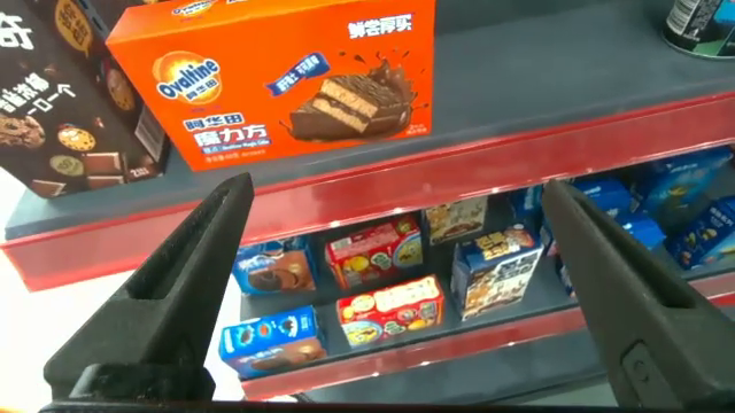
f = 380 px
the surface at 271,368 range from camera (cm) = 51
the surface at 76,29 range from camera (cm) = 18
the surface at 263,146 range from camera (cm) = 23
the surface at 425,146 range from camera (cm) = 23
